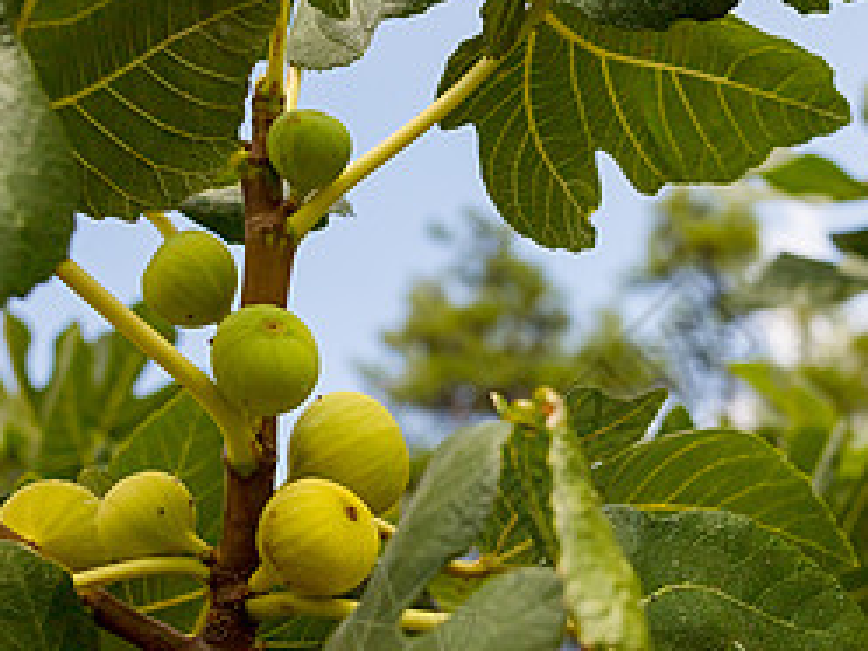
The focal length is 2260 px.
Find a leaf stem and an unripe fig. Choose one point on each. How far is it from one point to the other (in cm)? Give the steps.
Leaf stem: pixel (169, 362), depth ≈ 66.7 cm
Unripe fig: pixel (316, 540), depth ≈ 64.8 cm
Gap in the image plane ≈ 6.9 cm
Depth gap = 66.7 − 64.8 = 1.9 cm
Total distance = √(gap in the image plane² + depth gap²) = √(6.9² + 1.9²) = 7.2 cm
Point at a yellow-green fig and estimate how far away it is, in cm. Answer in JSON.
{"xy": [351, 449], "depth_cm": 68.8}
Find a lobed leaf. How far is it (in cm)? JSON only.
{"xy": [631, 113], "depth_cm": 78.8}
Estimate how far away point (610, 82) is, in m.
0.778
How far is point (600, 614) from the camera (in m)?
0.545
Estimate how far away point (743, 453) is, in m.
0.804
